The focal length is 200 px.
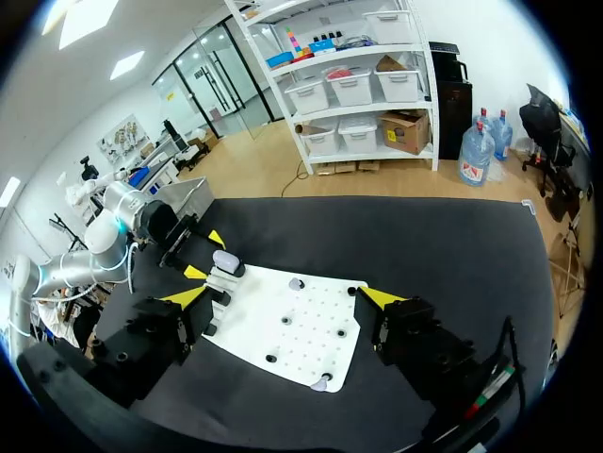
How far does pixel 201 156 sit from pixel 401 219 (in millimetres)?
4214

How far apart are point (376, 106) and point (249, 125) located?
10.249 ft

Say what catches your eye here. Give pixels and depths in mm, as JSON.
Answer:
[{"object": "board", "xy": [310, 354], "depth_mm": 215}]

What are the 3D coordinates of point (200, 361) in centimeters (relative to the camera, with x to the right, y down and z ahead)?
(-15.5, 24.5, 25.4)

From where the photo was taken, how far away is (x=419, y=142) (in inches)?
47.66

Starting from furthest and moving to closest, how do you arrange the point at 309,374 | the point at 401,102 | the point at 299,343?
the point at 401,102 → the point at 299,343 → the point at 309,374

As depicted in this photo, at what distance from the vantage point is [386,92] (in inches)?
39.94

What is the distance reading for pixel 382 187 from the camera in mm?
1430

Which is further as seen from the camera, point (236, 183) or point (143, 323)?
point (236, 183)

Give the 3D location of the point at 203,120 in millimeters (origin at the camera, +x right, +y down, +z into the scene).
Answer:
(-2036, -2363, 3987)

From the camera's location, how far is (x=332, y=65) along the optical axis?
131.1cm

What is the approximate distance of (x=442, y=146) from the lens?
125.9cm

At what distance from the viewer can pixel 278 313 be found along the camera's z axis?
273mm

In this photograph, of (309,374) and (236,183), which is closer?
(309,374)

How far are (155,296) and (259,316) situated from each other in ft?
1.08

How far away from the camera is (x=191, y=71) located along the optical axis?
302.2 centimetres

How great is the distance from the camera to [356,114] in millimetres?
1491

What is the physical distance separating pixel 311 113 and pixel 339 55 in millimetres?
515
